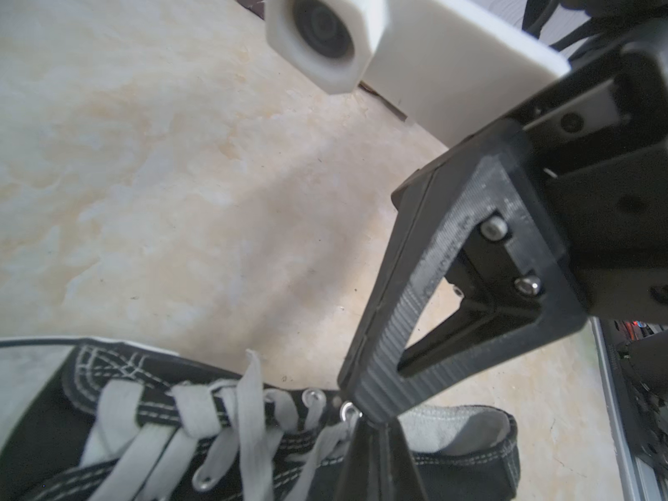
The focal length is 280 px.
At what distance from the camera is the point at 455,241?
0.220 ft

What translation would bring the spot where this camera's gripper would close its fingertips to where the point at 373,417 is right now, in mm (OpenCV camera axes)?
(-1, -12, -17)

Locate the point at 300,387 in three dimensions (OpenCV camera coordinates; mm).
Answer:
(-18, 72, 158)

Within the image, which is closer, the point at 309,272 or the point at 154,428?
the point at 154,428

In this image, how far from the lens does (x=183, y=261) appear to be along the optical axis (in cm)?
17.8

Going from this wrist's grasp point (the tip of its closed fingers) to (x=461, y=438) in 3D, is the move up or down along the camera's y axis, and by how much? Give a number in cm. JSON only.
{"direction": "down", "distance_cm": 3.2}

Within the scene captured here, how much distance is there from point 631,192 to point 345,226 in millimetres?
195

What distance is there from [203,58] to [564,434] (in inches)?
18.05

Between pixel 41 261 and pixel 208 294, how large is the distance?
7.2 centimetres

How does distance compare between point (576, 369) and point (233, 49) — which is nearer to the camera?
point (576, 369)

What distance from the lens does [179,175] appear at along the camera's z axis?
21.2 centimetres

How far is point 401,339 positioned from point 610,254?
2.36 inches

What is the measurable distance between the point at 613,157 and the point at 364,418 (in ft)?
0.302

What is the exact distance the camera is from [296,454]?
0.347ft

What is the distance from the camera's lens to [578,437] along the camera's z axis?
0.206 m

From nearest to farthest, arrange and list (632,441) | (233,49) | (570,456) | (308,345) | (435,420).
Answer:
(435,420), (308,345), (570,456), (632,441), (233,49)

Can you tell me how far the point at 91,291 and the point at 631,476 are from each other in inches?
16.02

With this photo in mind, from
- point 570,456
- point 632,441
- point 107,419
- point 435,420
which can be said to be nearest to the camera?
point 107,419

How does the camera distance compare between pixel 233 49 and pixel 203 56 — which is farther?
pixel 233 49

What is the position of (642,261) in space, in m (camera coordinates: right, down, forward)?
(0.076, 0.002, 0.059)

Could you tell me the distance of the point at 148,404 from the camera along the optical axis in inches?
3.88

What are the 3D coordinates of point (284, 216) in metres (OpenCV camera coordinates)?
(-0.036, -0.024, 0.225)

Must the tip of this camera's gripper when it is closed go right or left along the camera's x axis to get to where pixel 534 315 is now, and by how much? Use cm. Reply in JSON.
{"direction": "right", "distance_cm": 4.6}

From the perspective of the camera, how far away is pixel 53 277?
152mm

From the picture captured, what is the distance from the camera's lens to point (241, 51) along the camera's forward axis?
337mm

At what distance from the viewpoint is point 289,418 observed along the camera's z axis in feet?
0.338

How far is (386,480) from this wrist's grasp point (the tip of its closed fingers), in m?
0.031
